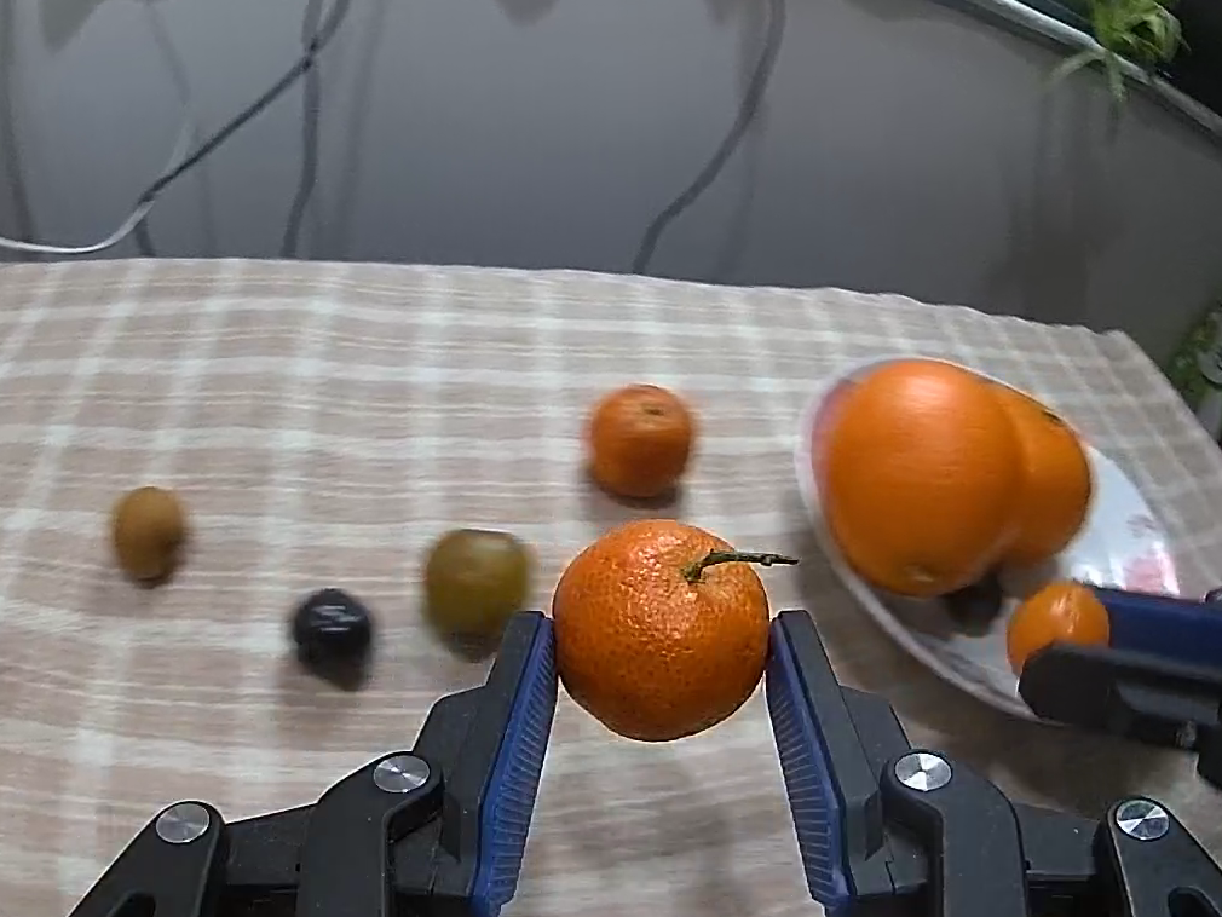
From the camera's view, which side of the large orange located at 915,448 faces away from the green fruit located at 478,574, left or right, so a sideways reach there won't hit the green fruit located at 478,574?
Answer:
Right
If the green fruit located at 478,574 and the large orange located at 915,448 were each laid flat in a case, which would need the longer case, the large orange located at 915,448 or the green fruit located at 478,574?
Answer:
The large orange
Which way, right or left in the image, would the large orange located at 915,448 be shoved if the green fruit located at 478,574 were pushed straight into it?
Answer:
Right
